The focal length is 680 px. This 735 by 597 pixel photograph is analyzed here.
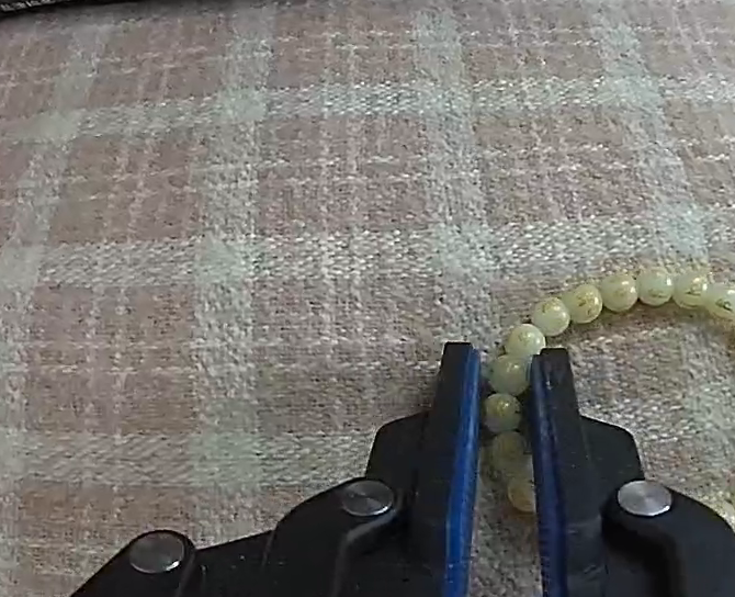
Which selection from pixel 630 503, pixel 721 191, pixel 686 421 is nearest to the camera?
pixel 630 503

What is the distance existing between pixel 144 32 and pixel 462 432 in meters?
0.138

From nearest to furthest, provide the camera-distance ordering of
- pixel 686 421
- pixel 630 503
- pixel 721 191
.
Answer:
pixel 630 503 → pixel 686 421 → pixel 721 191

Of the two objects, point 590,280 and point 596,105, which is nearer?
point 590,280

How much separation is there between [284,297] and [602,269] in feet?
0.210

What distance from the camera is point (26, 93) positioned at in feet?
0.528

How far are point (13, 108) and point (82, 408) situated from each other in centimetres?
8.7

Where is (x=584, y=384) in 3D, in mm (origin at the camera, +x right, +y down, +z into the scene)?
(40, 17, 121)

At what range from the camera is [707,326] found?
0.409 feet

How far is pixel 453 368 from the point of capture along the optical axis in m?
0.114

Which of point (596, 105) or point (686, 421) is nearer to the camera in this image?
point (686, 421)

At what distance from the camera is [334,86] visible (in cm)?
15.6

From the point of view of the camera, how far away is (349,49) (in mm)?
161

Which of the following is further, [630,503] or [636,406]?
[636,406]

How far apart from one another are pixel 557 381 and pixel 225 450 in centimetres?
6.0

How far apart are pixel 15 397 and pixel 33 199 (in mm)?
48

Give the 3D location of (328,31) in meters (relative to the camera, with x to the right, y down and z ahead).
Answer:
(-0.012, -0.068, 0.165)

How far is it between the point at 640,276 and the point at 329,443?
2.74 inches

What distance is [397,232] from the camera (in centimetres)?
13.8

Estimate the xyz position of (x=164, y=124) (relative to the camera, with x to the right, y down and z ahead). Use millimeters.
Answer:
(-50, -39, 153)

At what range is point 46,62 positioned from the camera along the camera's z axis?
0.166 meters

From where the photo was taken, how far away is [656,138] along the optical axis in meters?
0.145

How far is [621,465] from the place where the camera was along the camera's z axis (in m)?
0.088
